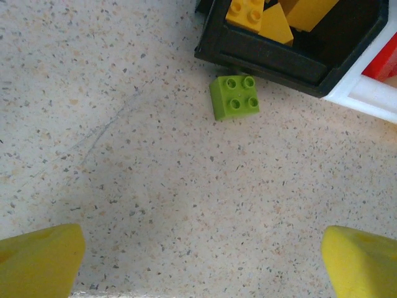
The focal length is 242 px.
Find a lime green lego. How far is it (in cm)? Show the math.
Pixel: (235, 96)
Edges: (211, 99), (256, 92)
Apparent span = sqrt((256 - 211)^2 + (99 - 92)^2) = 46 px
Real span: about 3.6 cm
Distance from the camera = focal length * real span / apparent span = 242 * 3.6 / 46 = 18.9 cm
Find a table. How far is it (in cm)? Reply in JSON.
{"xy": [156, 187], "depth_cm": 18.0}
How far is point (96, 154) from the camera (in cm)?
16.8
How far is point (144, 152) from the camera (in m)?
0.179
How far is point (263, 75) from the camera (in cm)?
19.0
